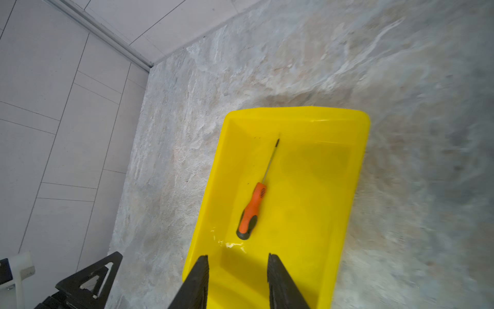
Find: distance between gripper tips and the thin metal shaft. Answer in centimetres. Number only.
21.8
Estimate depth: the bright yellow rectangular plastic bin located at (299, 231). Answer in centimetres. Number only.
24.3
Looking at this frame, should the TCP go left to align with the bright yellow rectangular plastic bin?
Nope.
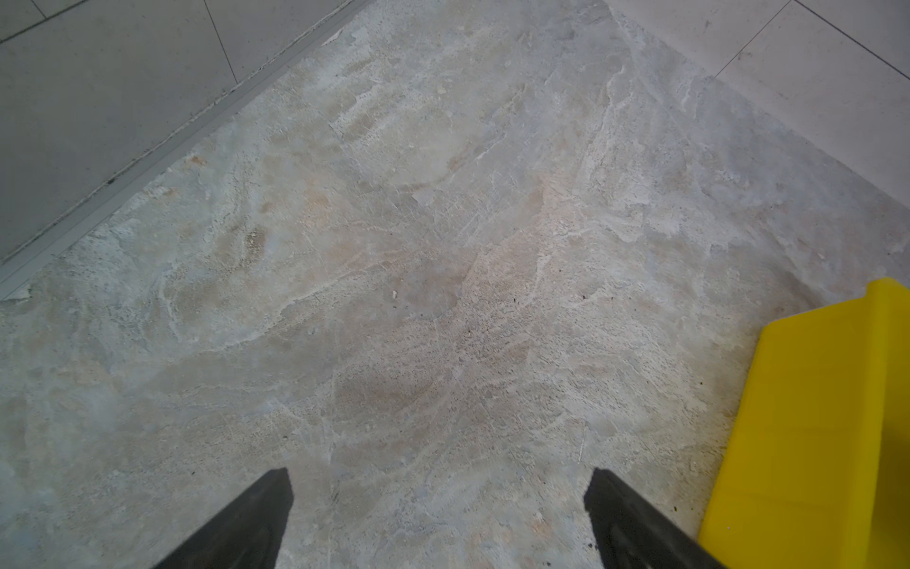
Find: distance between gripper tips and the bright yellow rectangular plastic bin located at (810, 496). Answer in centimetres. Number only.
20.1
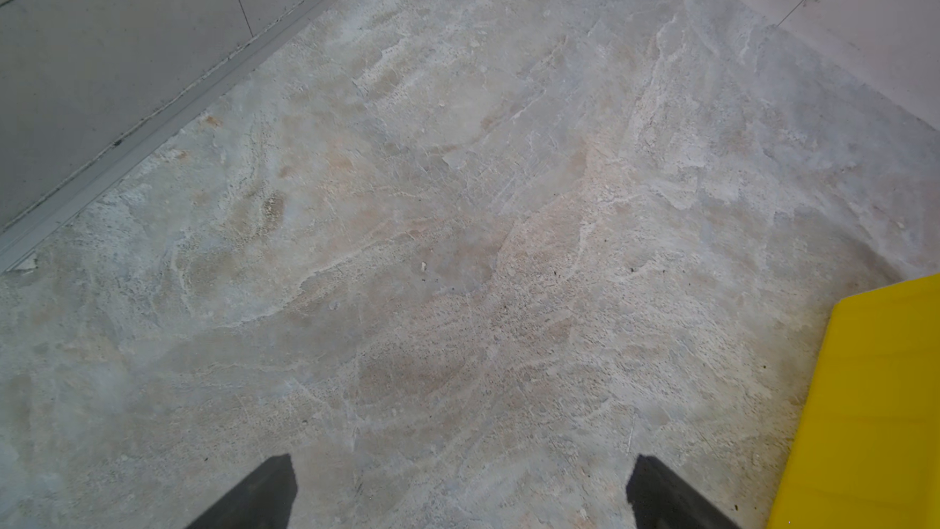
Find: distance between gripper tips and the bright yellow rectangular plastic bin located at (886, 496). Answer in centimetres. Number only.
20.5
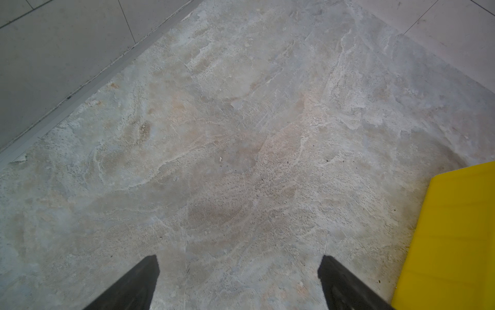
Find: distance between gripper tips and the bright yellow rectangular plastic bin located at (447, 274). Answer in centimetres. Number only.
20.6
